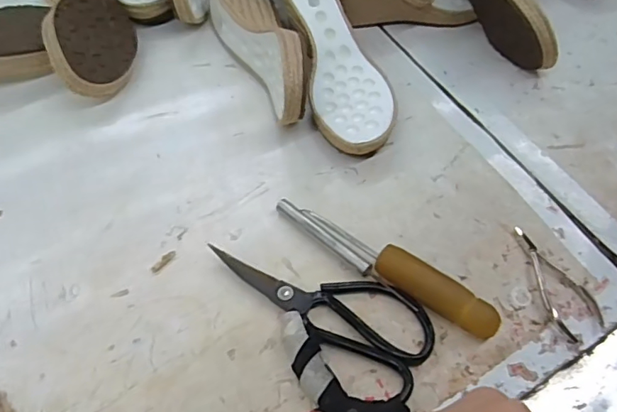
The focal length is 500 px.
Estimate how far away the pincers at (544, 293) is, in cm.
42.2
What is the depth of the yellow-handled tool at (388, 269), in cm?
41.2
